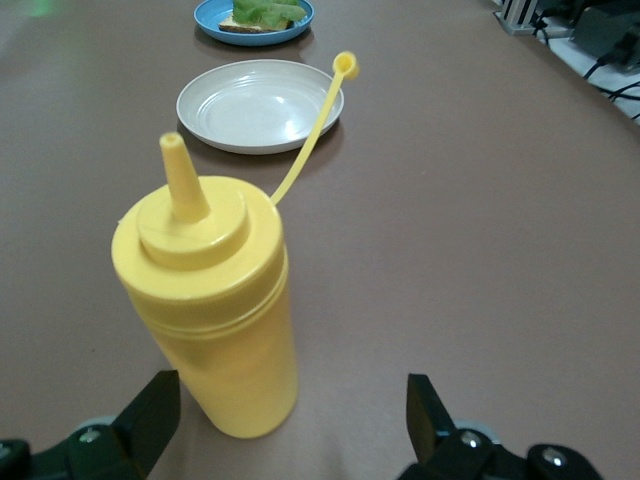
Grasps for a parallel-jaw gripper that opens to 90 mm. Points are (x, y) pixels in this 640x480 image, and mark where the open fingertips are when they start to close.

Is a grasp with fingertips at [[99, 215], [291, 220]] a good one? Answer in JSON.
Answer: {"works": true}

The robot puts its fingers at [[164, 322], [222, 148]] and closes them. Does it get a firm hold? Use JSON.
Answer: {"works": true}

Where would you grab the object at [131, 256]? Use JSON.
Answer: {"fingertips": [[94, 216], [293, 235]]}

